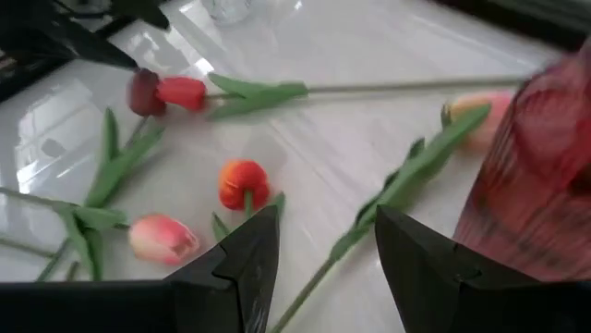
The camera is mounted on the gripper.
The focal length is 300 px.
Question: A gripper heading camera-left to come level with the pink tulip at column 162, row 240 halts here. Which error is this, stopped short or overshot?
Answer: Stopped short

Question: Rejecting the object shown higher in the frame, which of the pink tulip at column 162, row 240 or the orange tulip at column 242, row 186 would be chosen?
Answer: The pink tulip

Question: Would tapping the pink tulip at column 162, row 240 from the left move it closer to the middle of the image?
Answer: Yes

